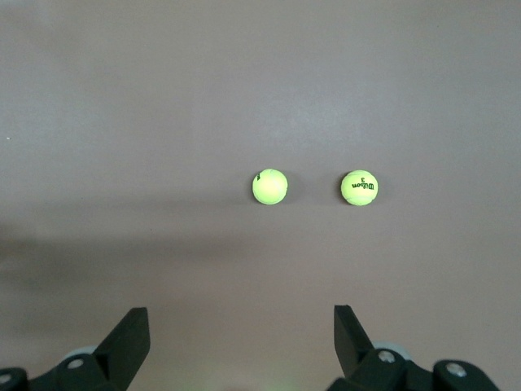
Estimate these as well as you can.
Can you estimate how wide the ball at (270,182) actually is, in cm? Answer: ~6.3cm
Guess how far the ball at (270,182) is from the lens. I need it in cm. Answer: ~57.6cm
